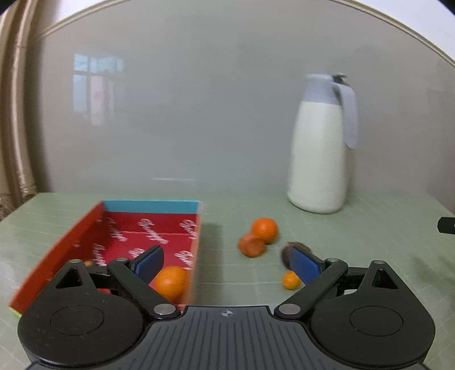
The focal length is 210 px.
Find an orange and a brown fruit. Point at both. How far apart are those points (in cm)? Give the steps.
Orange: pixel (264, 228), depth ~ 29.2 cm
Brown fruit: pixel (252, 246), depth ~ 27.2 cm
Difference in the image plane ~ 2.9 cm
Depth difference = 29.2 - 27.2 = 2.0 cm
Distance = sqrt(difference in the image plane**2 + depth difference**2) = sqrt(2.9**2 + 2.0**2) = 3.5 cm
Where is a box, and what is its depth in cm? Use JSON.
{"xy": [116, 229], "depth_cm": 31.6}
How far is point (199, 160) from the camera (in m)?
0.49
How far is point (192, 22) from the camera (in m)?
0.36
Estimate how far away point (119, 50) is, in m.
0.38
